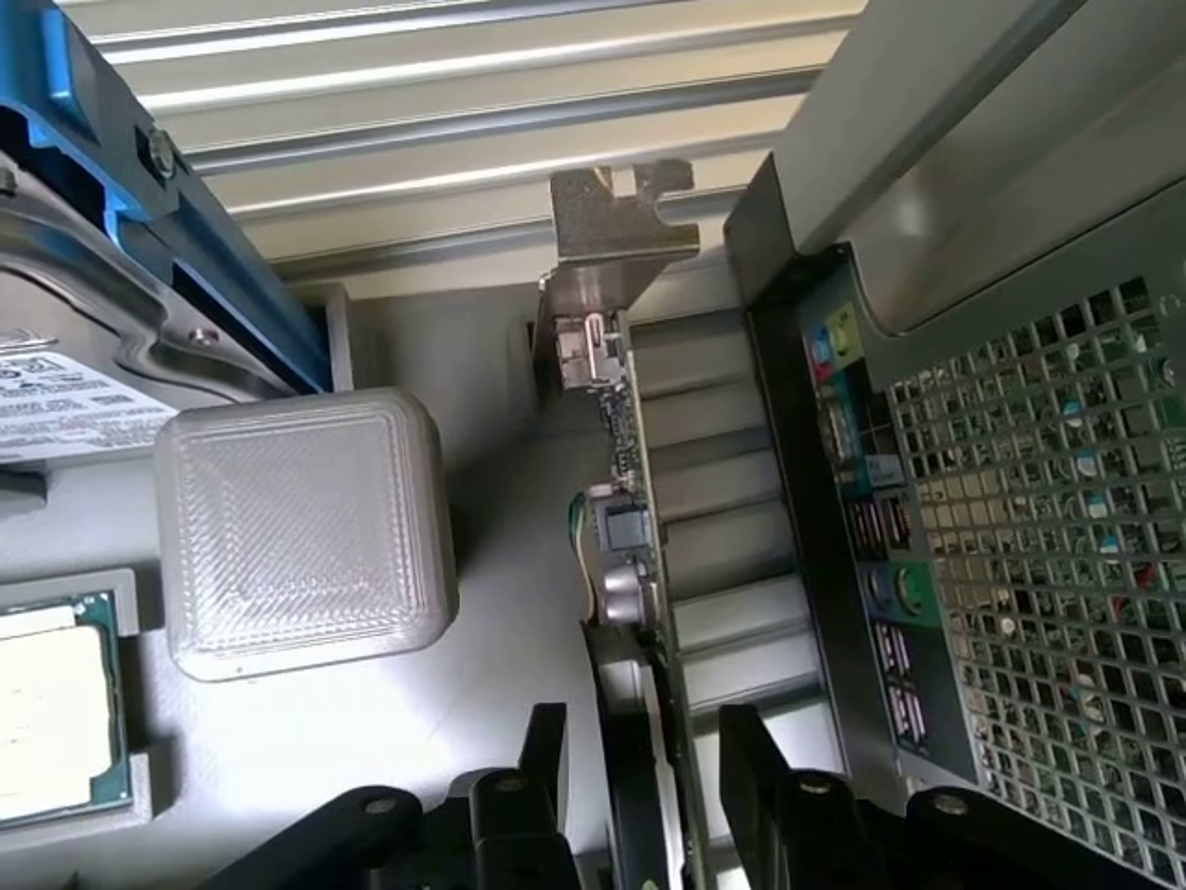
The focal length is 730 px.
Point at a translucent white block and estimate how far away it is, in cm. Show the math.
Position in the image: (306, 529)
Edges: (286, 398), (318, 665)
Size in pixels = sqrt((318 - 286)^2 + (665 - 398)^2) = 269 px
True size: about 2.9 cm
Distance from the camera = focal length * true size / size in pixels = 730 * 2.9 / 269 = 7.9 cm
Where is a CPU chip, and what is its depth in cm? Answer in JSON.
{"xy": [56, 712], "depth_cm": 18.7}
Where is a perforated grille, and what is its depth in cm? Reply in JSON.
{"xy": [1047, 559], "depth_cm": 13.6}
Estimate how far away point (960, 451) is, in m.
0.15
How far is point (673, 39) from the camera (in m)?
0.25
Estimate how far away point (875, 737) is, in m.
0.21
